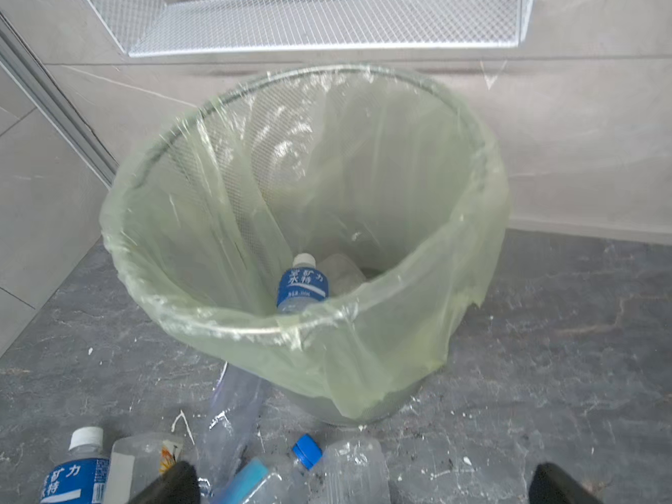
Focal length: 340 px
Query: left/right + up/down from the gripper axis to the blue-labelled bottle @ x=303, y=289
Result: 5.4 centimeters left, then 5.7 centimeters down
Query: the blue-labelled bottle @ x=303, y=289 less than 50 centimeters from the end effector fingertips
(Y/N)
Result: Y
